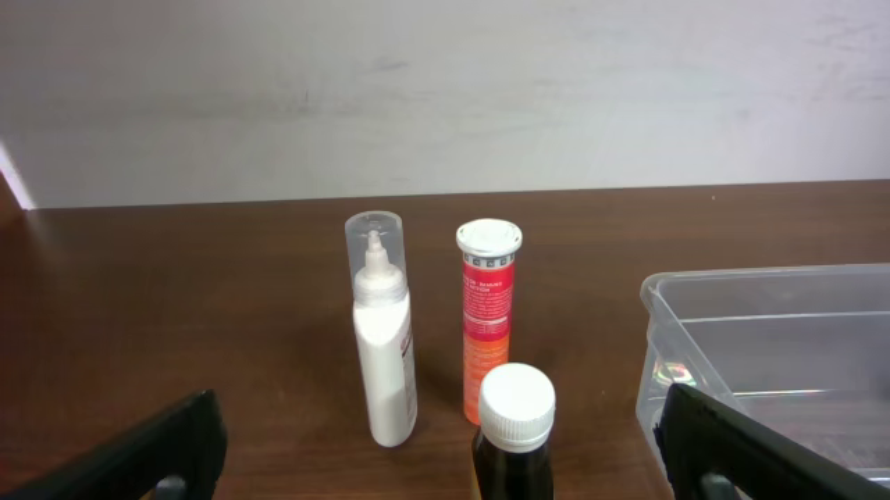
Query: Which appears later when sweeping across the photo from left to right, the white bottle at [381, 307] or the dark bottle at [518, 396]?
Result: the dark bottle
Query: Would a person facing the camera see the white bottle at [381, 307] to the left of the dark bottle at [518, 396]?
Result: no
